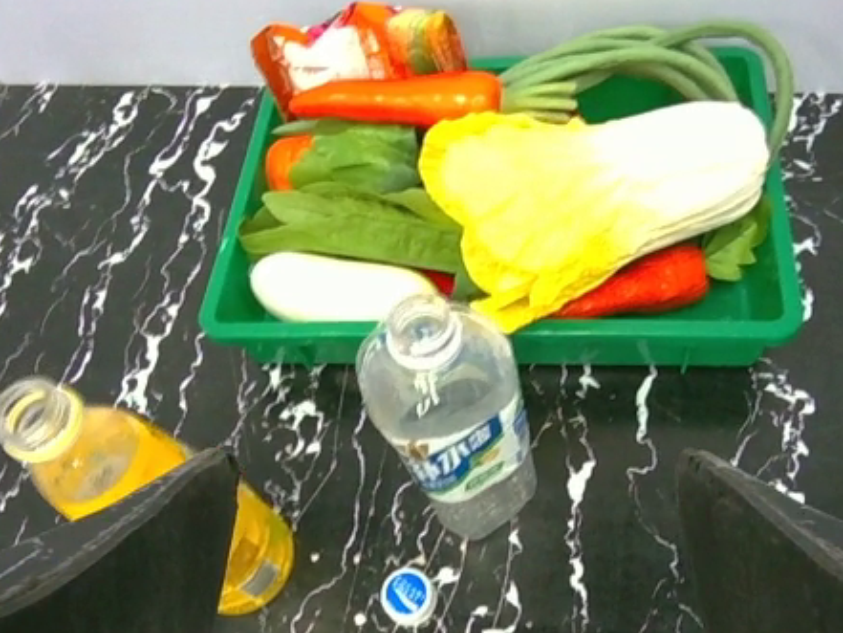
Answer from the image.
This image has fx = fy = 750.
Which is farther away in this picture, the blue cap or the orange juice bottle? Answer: blue cap
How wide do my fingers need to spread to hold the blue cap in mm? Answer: 33
